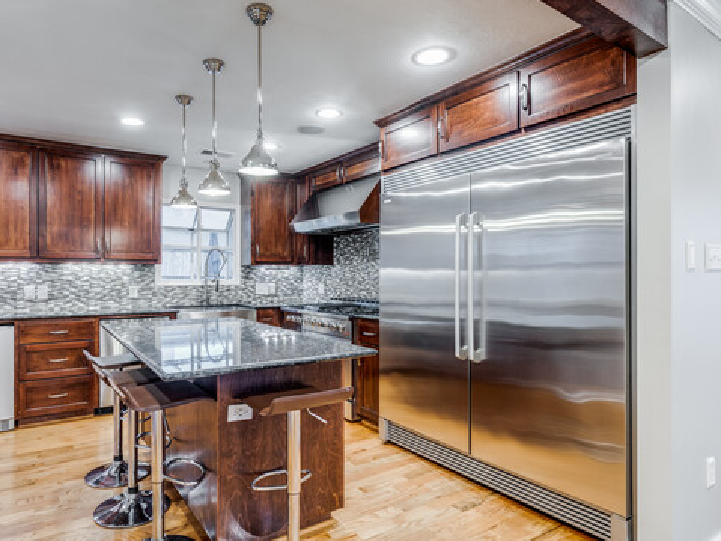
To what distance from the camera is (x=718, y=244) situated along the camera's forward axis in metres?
2.30

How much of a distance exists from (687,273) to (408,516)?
1.71 meters

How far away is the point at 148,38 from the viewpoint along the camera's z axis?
2309 mm

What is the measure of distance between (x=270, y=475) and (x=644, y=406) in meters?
1.60

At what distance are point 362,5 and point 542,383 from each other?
1.98 metres

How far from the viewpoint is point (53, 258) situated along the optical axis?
403cm

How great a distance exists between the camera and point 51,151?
4043 mm

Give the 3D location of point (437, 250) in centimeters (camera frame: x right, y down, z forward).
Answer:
(47, -12, 310)

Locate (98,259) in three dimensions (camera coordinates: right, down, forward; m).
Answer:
(-2.43, -0.10, 4.27)

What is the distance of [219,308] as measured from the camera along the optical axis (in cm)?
493

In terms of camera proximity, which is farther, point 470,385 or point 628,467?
point 470,385

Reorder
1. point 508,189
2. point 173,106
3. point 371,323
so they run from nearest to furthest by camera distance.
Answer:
point 508,189 < point 173,106 < point 371,323

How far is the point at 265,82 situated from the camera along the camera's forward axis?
289 cm

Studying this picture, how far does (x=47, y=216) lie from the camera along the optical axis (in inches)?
158

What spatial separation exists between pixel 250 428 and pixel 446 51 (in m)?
2.12

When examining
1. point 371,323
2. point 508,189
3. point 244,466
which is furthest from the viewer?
point 371,323

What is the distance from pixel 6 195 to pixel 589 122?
4.30 m

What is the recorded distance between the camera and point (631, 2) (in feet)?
6.17

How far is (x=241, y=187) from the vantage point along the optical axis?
5.41 metres

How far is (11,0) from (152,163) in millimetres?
2723

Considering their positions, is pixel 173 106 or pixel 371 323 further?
pixel 371 323

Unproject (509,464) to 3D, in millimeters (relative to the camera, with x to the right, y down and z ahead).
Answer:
(795, 1050, 2689)

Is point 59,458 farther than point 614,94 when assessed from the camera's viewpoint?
Yes
